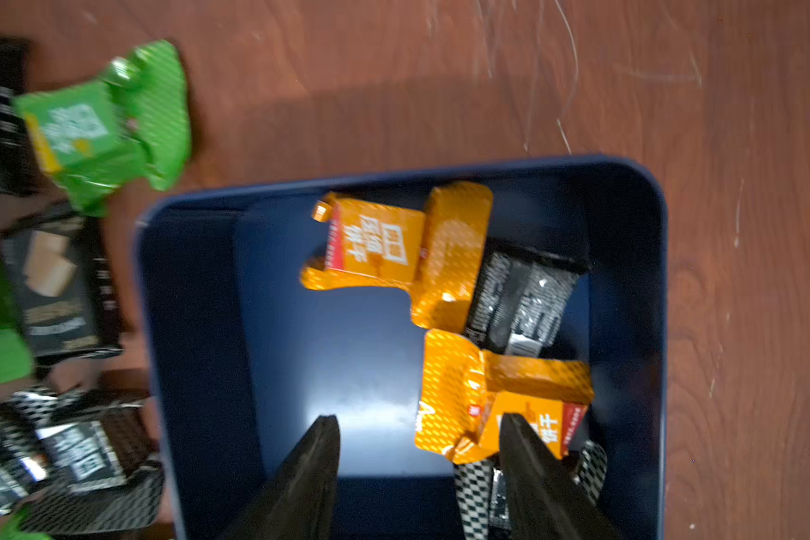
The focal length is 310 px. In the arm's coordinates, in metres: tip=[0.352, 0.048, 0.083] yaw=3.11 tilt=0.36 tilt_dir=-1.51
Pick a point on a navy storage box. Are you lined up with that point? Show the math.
Navy storage box: at (268, 354)
Going straight down, the gripper lands at: (430, 361)
Error right in the picture: about -0.090 m
Error up in the picture: about -0.007 m (measured in the arm's xy plane; from this camera angle, the point appears above the landing spot)
Picture right, in the arm's axes = (cos(yaw), sin(yaw)) = (cos(3.11), sin(3.11)) = (-1.000, 0.032)
Picture up, in the arm's axes = (-sin(yaw), cos(yaw)) = (-0.032, -1.000)
Move = error right * picture right + error up * picture up = -0.090 * (-1.000, 0.032) + (-0.007) * (-0.032, -1.000) = (0.090, 0.004) m
Target = tip + move = (0.352, 0.048) + (0.090, 0.004) = (0.442, 0.052) m
Length of the move = sqrt(0.090^2 + 0.004^2) = 0.090 m
Lined up (within 0.02 m)? 0.090 >= 0.02, so no
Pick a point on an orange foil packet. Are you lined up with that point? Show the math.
Orange foil packet: at (478, 385)
Going straight down, the gripper lands at: (430, 361)
Error right in the picture: about 0.022 m
Error up in the picture: about -0.008 m
Picture right, in the arm's axes = (cos(yaw), sin(yaw)) = (cos(3.11), sin(3.11)) = (-1.000, 0.032)
Picture up, in the arm's axes = (-sin(yaw), cos(yaw)) = (-0.032, -1.000)
Move = error right * picture right + error up * picture up = 0.022 * (-1.000, 0.032) + (-0.008) * (-0.032, -1.000) = (-0.022, 0.009) m
Target = tip + move = (0.352, 0.048) + (-0.022, 0.009) = (0.330, 0.057) m
Length of the move = sqrt((-0.022)^2 + 0.009^2) = 0.024 m
Lined up (within 0.02 m)? 0.024 >= 0.02, so no
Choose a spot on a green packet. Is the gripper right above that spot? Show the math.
Green packet: at (108, 129)
Going straight down, the gripper lands at: (430, 361)
Error right in the picture: about -0.156 m
Error up in the picture: about 0.102 m
Picture right, in the arm's axes = (cos(yaw), sin(yaw)) = (cos(3.11), sin(3.11)) = (-1.000, 0.032)
Picture up, in the arm's axes = (-sin(yaw), cos(yaw)) = (-0.032, -1.000)
Move = error right * picture right + error up * picture up = -0.156 * (-1.000, 0.032) + 0.102 * (-0.032, -1.000) = (0.153, -0.107) m
Target = tip + move = (0.352, 0.048) + (0.153, -0.107) = (0.505, -0.059) m
Length of the move = sqrt(0.153^2 + (-0.107)^2) = 0.187 m
Lined up (within 0.02 m)? 0.187 >= 0.02, so no
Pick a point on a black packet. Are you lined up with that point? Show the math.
Black packet: at (59, 306)
Going straight down, the gripper lands at: (430, 361)
Error right in the picture: about -0.197 m
Error up in the picture: about 0.020 m
Picture right, in the arm's axes = (cos(yaw), sin(yaw)) = (cos(3.11), sin(3.11)) = (-1.000, 0.032)
Picture up, in the arm's axes = (-sin(yaw), cos(yaw)) = (-0.032, -1.000)
Move = error right * picture right + error up * picture up = -0.197 * (-1.000, 0.032) + 0.020 * (-0.032, -1.000) = (0.196, -0.026) m
Target = tip + move = (0.352, 0.048) + (0.196, -0.026) = (0.548, 0.022) m
Length of the move = sqrt(0.196^2 + (-0.026)^2) = 0.198 m
Lined up (within 0.02 m)? 0.198 >= 0.02, so no
